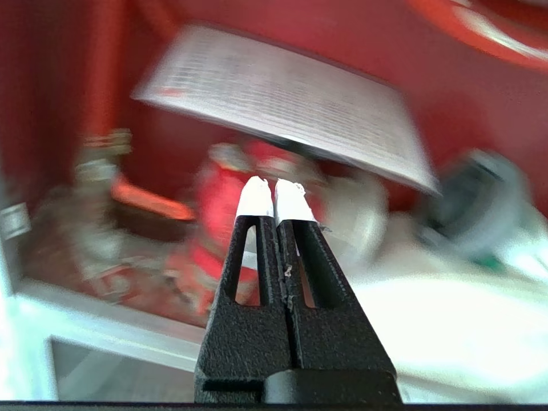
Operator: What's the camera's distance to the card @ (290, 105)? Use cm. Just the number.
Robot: 26.2
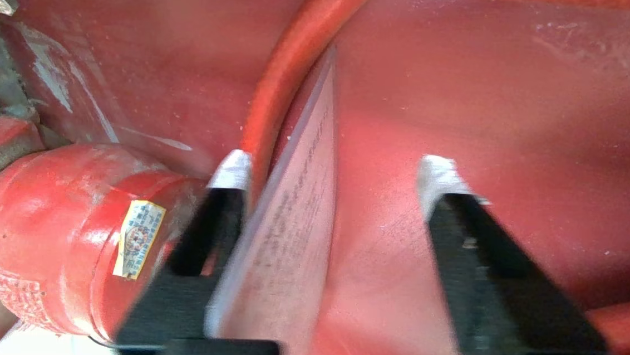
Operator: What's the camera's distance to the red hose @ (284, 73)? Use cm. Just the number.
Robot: 16.9
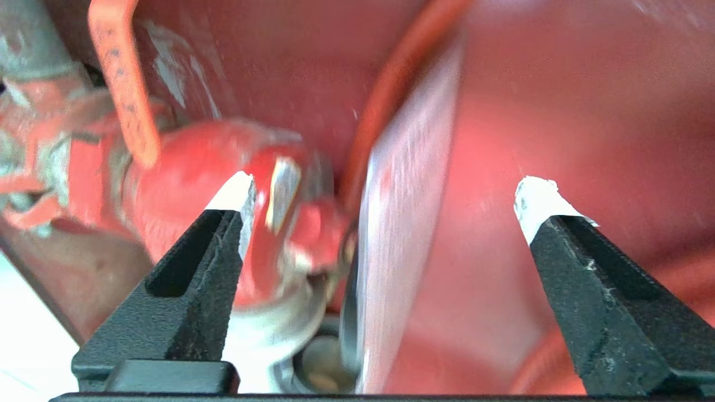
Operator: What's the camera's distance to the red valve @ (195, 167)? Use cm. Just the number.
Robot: 18.0
